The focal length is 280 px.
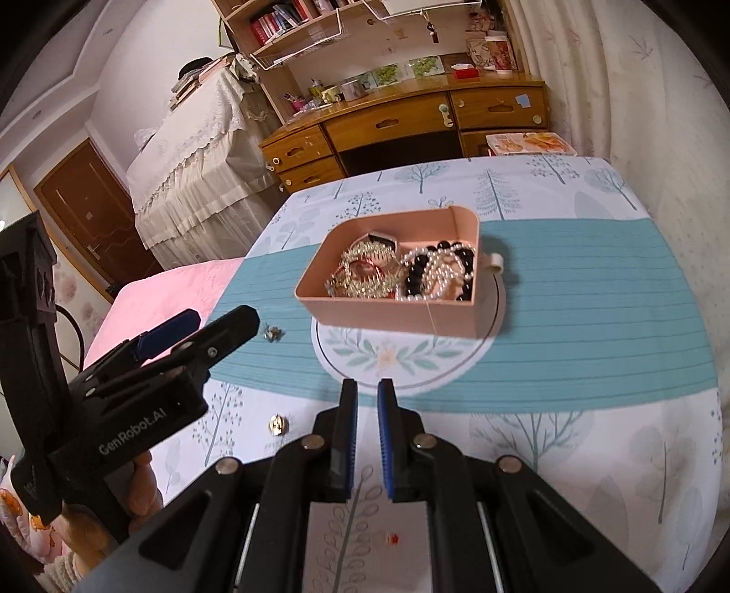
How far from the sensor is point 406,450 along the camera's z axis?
0.251 feet

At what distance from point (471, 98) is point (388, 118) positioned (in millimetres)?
309

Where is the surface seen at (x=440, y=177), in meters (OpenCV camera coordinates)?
(0.121, -0.223, 0.404)

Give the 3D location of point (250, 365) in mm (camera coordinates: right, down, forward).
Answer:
(-137, 61, 307)

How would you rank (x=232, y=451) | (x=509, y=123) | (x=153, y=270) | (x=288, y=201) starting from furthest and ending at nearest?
1. (x=153, y=270)
2. (x=509, y=123)
3. (x=288, y=201)
4. (x=232, y=451)

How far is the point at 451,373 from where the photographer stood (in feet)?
0.708

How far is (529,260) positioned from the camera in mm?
250

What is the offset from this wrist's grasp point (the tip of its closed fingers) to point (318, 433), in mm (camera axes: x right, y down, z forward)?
(-17, 3, -43)

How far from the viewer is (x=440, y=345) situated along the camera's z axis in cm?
23.6

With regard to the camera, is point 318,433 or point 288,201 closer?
point 318,433

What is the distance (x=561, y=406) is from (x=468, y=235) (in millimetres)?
196

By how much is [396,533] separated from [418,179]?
470 mm

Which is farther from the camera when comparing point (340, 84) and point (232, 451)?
point (340, 84)

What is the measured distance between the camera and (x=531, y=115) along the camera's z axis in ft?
2.082

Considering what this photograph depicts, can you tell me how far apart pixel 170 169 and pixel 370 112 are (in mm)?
1276

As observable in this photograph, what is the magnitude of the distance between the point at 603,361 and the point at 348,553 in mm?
250

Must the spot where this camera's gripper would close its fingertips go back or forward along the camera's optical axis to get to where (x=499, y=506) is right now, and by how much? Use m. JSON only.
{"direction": "back", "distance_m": 0.075}

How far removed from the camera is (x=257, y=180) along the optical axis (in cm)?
117.8

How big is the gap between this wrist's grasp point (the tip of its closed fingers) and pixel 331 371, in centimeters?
13.7

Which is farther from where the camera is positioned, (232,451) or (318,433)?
(232,451)

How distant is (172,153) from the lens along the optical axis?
1.163m

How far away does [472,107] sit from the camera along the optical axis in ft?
2.293

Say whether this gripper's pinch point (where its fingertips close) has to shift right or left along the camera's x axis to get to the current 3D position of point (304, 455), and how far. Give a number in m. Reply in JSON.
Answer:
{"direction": "left", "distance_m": 0.019}

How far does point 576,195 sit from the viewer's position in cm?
27.7

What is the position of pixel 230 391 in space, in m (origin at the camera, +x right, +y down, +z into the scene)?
(-0.160, 0.091, 0.293)

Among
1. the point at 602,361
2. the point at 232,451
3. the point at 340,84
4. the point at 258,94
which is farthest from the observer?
the point at 340,84

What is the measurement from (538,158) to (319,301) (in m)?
0.435
